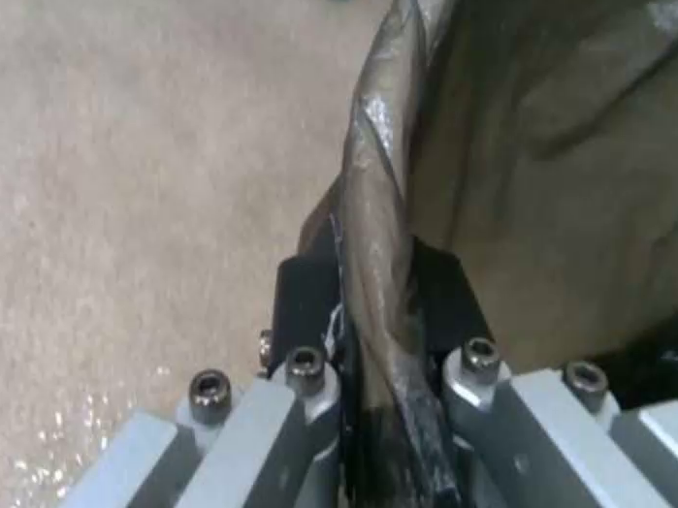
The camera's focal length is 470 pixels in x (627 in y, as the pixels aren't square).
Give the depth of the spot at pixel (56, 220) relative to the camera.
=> 33.4 centimeters
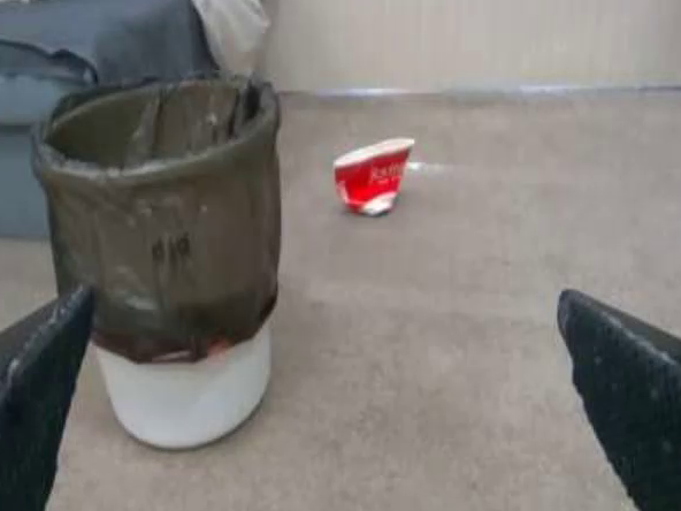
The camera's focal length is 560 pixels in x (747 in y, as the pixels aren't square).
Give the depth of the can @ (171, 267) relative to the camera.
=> 48.8 centimeters
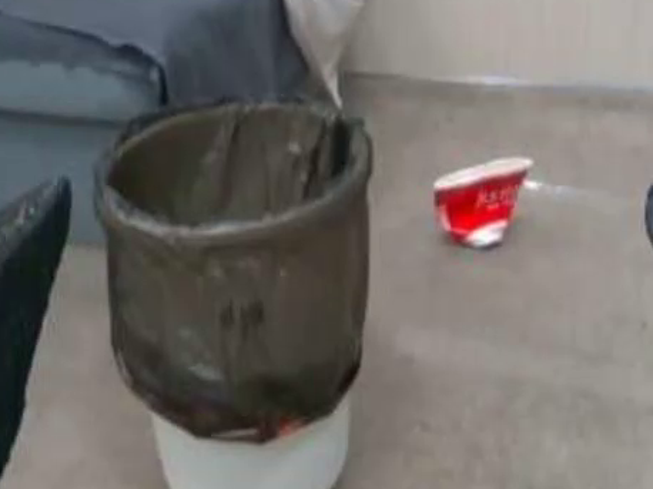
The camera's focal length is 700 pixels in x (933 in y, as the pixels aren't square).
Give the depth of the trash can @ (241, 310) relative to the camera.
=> 54.4 centimeters
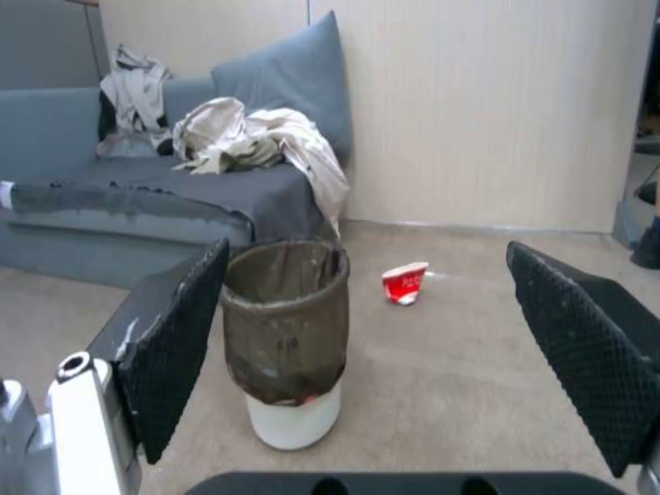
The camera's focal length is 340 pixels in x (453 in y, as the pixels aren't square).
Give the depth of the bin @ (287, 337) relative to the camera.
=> 55.1 centimeters
